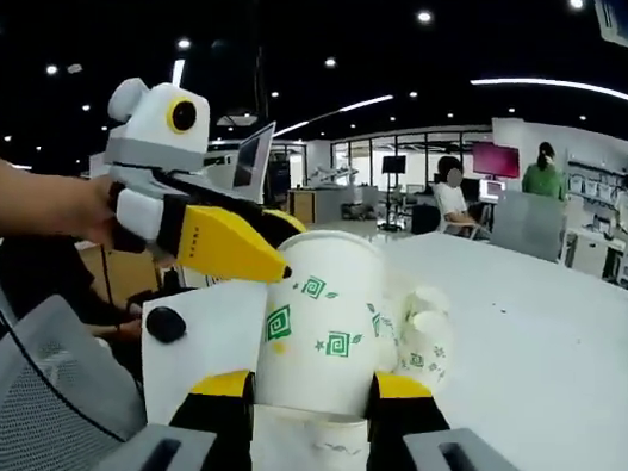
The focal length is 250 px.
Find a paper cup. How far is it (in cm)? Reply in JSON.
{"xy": [319, 351], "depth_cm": 8.9}
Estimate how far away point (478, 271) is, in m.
0.608
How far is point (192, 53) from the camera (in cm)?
213.0
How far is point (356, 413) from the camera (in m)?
0.081
